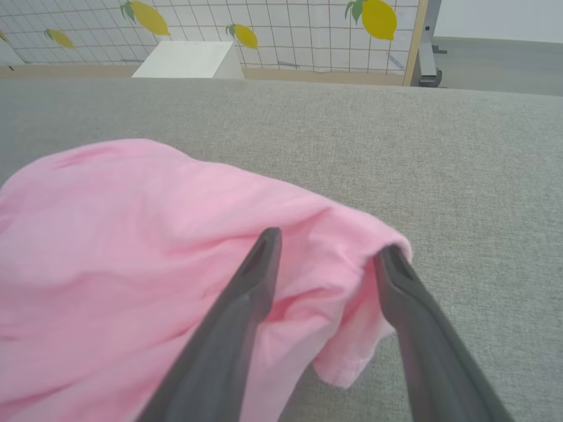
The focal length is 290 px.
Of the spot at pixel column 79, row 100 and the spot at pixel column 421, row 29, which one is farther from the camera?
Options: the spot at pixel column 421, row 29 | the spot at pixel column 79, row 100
the spot at pixel column 421, row 29
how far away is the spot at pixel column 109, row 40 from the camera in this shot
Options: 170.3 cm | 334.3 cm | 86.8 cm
86.8 cm
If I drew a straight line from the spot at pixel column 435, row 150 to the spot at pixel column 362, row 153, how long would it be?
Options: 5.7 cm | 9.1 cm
5.7 cm
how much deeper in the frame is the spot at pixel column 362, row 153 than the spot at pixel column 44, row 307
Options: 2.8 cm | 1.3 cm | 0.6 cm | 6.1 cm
6.1 cm
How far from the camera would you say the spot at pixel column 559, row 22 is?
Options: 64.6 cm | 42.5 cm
64.6 cm
